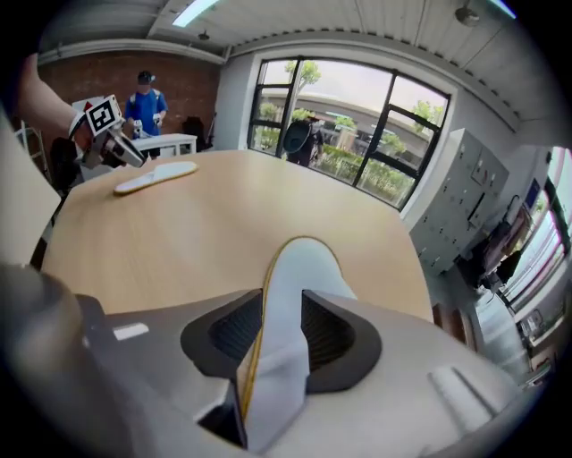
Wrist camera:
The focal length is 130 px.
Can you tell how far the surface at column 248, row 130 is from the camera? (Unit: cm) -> The camera is 262.8 cm from the surface at column 248, row 130.
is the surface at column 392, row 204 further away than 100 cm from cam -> Yep
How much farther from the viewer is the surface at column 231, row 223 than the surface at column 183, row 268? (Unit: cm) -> 8.6 cm.
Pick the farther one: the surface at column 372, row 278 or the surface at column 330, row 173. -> Probably the surface at column 330, row 173.
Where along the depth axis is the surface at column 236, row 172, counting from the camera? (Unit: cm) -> 42.5 cm from the camera.
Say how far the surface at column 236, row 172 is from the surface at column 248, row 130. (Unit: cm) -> About 300.3 cm, straight-line.
